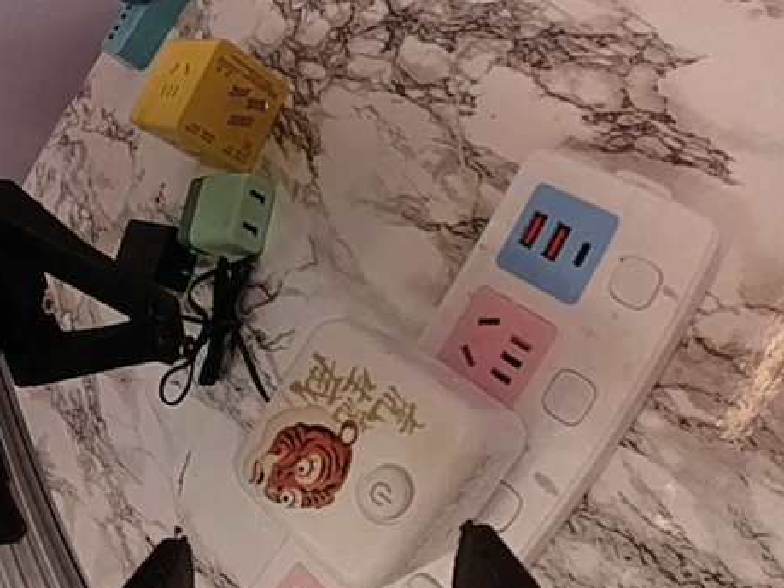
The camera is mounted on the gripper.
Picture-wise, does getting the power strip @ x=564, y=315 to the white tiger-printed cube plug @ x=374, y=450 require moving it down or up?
down
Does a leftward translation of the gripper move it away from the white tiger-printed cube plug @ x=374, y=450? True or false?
True.
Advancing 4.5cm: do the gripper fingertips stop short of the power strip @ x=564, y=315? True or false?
True.
